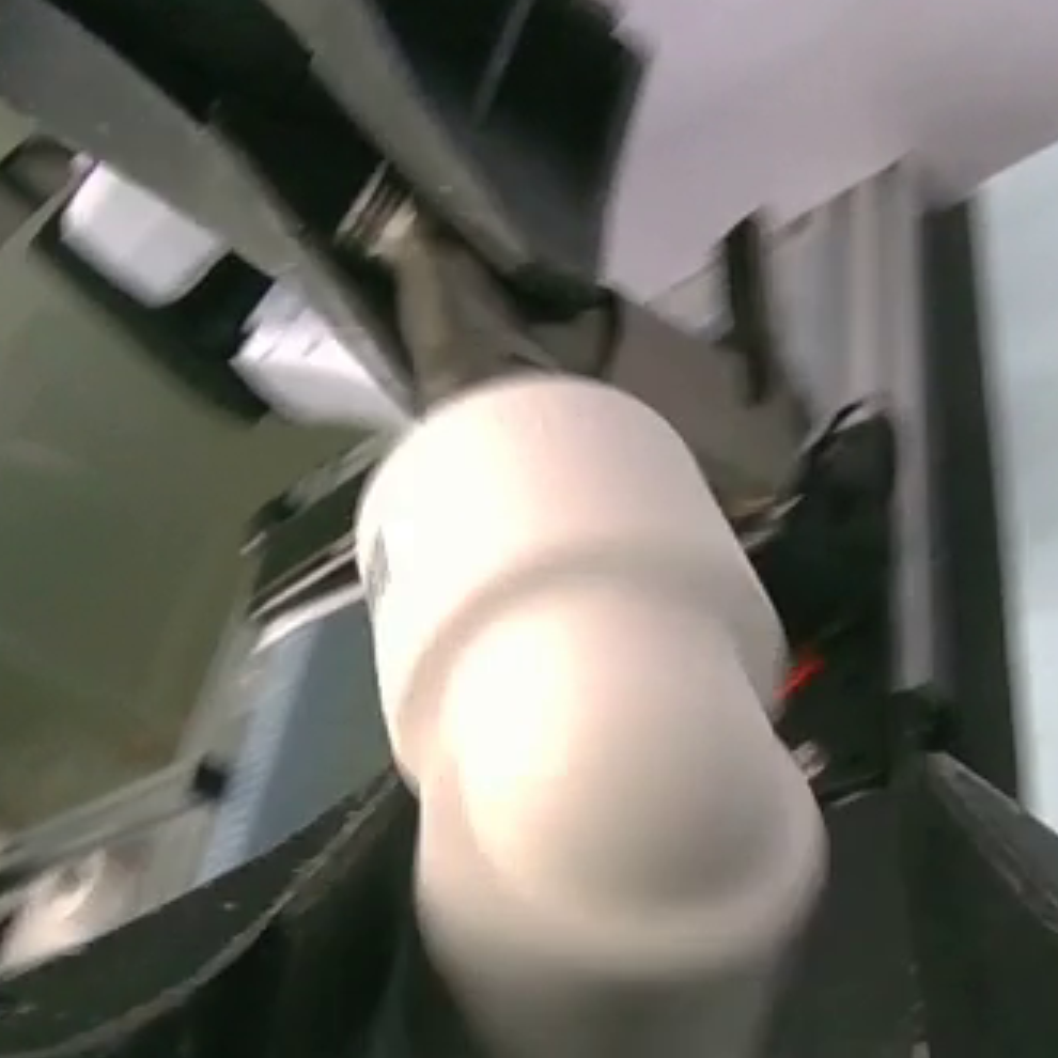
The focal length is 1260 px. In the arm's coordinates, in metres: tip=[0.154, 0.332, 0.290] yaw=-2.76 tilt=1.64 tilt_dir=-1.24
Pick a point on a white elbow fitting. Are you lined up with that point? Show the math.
White elbow fitting: at (575, 620)
Spot straight below the gripper: (674, 771)
Error right in the image ≈ 0.018 m (measured parallel to the ground, though from here the point appears left of the landing spot)
Error up in the image ≈ -0.015 m (measured parallel to the ground, though from here the point appears above the landing spot)
Image right, in the arm's axes = (cos(yaw), sin(yaw)) = (cos(-2.76), sin(-2.76)) = (-0.928, -0.372)
Image up, in the arm's axes = (-sin(yaw), cos(yaw)) = (0.372, -0.928)
Move = error right * image right + error up * image up = 0.018 * (-0.928, -0.372) + (-0.015) * (0.372, -0.928) = (-0.022, 0.007) m
Target = tip + move = (0.154, 0.332) + (-0.022, 0.007) = (0.132, 0.339) m
Length of the move = sqrt((-0.022)^2 + 0.007^2) = 0.023 m
Lined up (within 0.02 m)? 0.023 >= 0.02, so no
